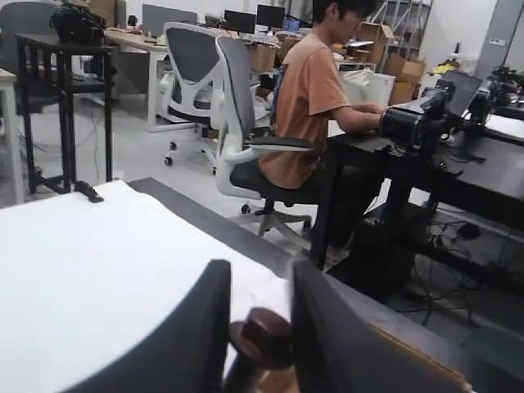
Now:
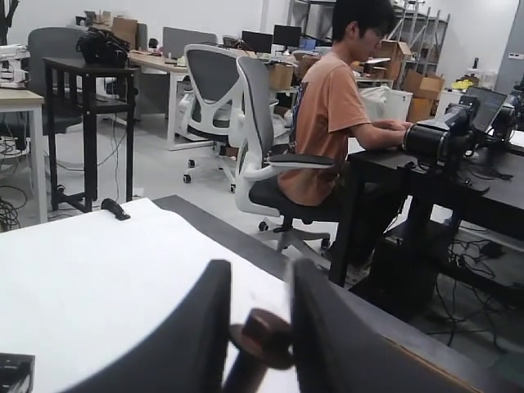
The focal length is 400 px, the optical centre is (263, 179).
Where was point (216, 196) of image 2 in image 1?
[198, 179]
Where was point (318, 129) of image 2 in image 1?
[298, 112]
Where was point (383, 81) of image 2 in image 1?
[366, 64]
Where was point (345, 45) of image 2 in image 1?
[325, 27]
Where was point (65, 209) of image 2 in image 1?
[43, 192]
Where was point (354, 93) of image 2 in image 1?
[334, 76]
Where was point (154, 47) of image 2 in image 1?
[133, 25]
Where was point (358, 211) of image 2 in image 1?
[337, 194]
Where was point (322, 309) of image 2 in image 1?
on the gripper
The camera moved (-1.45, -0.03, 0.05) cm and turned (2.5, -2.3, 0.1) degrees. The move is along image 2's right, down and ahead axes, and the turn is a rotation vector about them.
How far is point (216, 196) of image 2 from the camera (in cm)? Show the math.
Same point in image 1: (198, 179)
Lens distortion: small
Without the rotation = (198, 179) rotated by (-2.5, 2.3, -0.1) degrees = (214, 197)
Parallax in x = 214 − 216 = -2 px, too small to triangulate
Estimated depth ≈ 278.0 cm
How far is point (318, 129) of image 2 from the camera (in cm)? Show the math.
Same point in image 1: (298, 112)
Lens distortion: small
Without the rotation = (298, 112) rotated by (-2.5, 2.3, -0.1) degrees = (314, 130)
Parallax in x = 314 − 318 = -4 px, too small to triangulate
Estimated depth ≈ 158.4 cm
